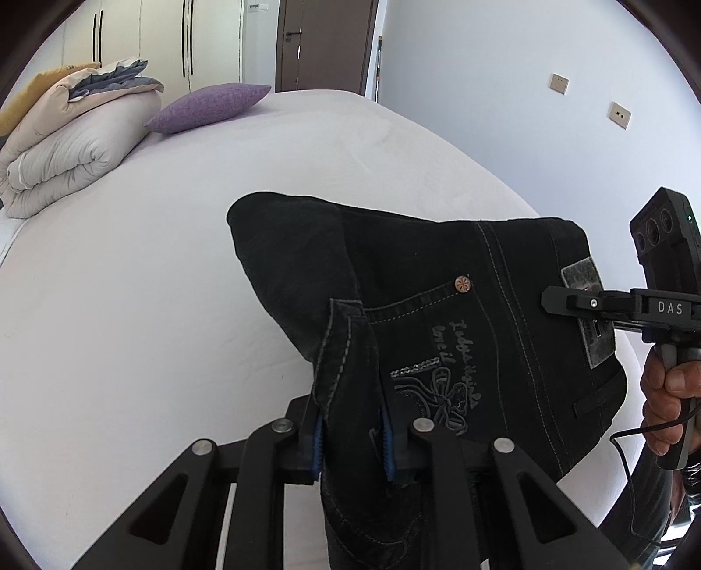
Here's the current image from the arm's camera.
Estimate the camera's range to point (472, 211). No need to be exact.
The camera depth at point (472, 211) is 15 inches.
Which is closest to the camera between point (399, 84) and point (484, 135)?
For point (399, 84) versus point (484, 135), closer to the camera is point (484, 135).
Give me the depth of point (395, 427). No need to be exact.
Relative to the camera, point (395, 427) sits at a depth of 3 inches.
Distance of point (143, 266) from the lens? No need to be exact.
Looking through the camera, point (143, 266) is about 11 inches away.
distance camera point (316, 133)
No need to be exact.
From the lens, point (316, 133) is about 22 inches away.
